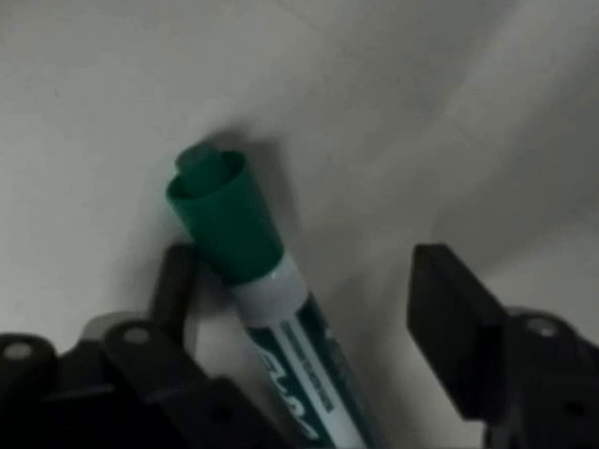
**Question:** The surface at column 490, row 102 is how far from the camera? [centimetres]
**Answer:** I'd estimate 17.0 cm.

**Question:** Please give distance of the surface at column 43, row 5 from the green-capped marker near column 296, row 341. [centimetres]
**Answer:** Just about 8.7 cm.

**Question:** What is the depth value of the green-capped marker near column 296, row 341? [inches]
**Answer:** The camera is 6.4 in from the green-capped marker near column 296, row 341.

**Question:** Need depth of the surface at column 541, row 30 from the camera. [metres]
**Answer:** About 0.166 m.

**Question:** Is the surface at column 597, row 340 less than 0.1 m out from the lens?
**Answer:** No

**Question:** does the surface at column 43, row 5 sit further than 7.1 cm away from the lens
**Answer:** Yes

